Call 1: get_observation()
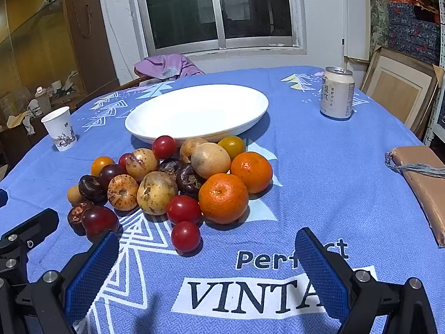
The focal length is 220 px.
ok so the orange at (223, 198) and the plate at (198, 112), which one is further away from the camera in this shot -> the plate
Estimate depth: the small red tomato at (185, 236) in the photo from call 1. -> about 0.176 m
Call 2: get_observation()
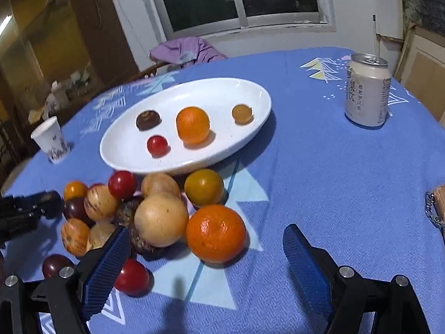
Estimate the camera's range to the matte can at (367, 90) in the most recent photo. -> about 0.200 m
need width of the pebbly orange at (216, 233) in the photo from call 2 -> about 0.045 m
